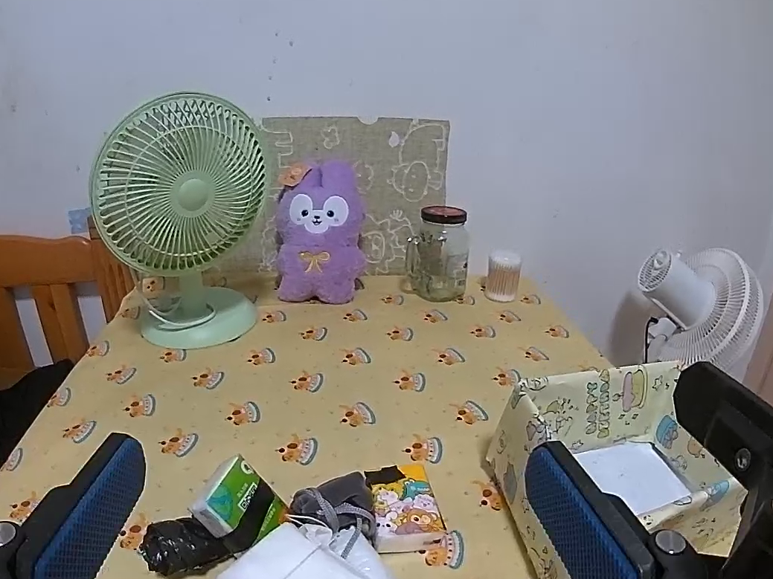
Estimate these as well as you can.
To be horizontally centred in the photo, the cotton-swab tub at x=504, y=278 would need to move left.
Which way the cotton-swab tub at x=504, y=278 moves to reach the grey cloth at x=332, y=505, left or right in the image: left.
Moving the grey cloth at x=332, y=505 over to the green desk fan requires a horizontal shift in the frame to the left.
